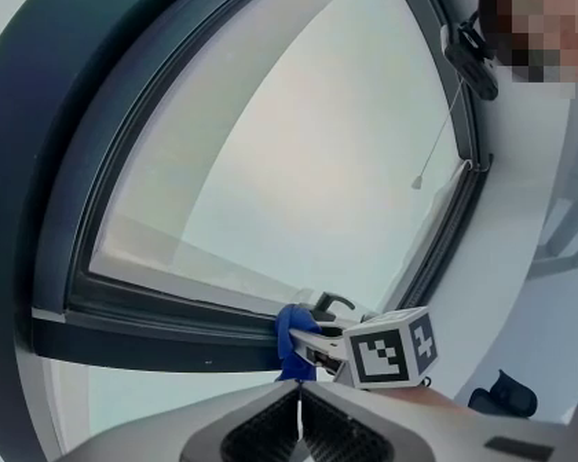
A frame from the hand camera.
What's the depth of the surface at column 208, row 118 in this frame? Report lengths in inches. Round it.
9
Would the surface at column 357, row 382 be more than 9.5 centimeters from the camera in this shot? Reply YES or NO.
YES.
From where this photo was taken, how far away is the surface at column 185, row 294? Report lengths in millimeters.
223
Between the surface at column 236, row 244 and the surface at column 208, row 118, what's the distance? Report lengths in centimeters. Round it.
16
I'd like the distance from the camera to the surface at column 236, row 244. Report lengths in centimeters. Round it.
30
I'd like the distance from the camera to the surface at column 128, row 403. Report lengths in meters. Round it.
0.23
